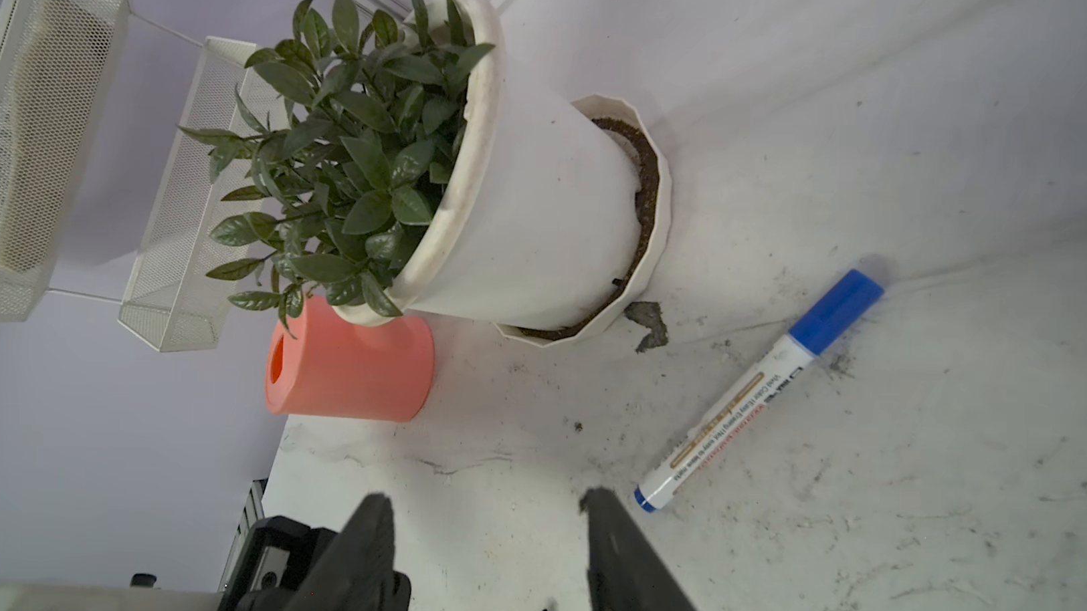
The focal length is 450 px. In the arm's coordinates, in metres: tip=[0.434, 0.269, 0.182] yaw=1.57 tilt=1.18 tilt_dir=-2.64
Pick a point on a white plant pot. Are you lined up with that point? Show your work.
White plant pot: pixel (526, 248)
Where the gripper would land if lowered vertically: (776, 508)
Error right in the image ≈ -0.048 m
Error up in the image ≈ 0.104 m
Image right, in the arm's axes = (cos(yaw), sin(yaw)) = (cos(1.57), sin(1.57)) = (0.001, 1.000)
Image up, in the arm's axes = (-sin(yaw), cos(yaw)) = (-1.000, 0.001)
Move = error right × image right + error up × image up = -0.048 × (0.001, 1.000) + 0.104 × (-1.000, 0.001) = (-0.104, -0.048) m
Target = tip + move = (0.434, 0.269) + (-0.104, -0.048) = (0.330, 0.221) m
Length of the move = √((-0.104)² + (-0.048)²) = 0.115 m
Lined up (within 0.02 m)? 0.115 ≥ 0.02, so no
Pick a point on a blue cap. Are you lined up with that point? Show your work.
Blue cap: pixel (856, 290)
Where the gripper would land if lowered vertically: (776, 508)
Error right in the image ≈ 0.054 m
Error up in the image ≈ 0.071 m
Image right, in the arm's axes = (cos(yaw), sin(yaw)) = (cos(1.57), sin(1.57)) = (0.001, 1.000)
Image up, in the arm's axes = (-sin(yaw), cos(yaw)) = (-1.000, 0.001)
Move = error right × image right + error up × image up = 0.054 × (0.001, 1.000) + 0.071 × (-1.000, 0.001) = (-0.071, 0.054) m
Target = tip + move = (0.434, 0.269) + (-0.071, 0.054) = (0.363, 0.323) m
Length of the move = √((-0.071)² + 0.054²) = 0.089 m
Lined up (within 0.02 m)? 0.089 ≥ 0.02, so no
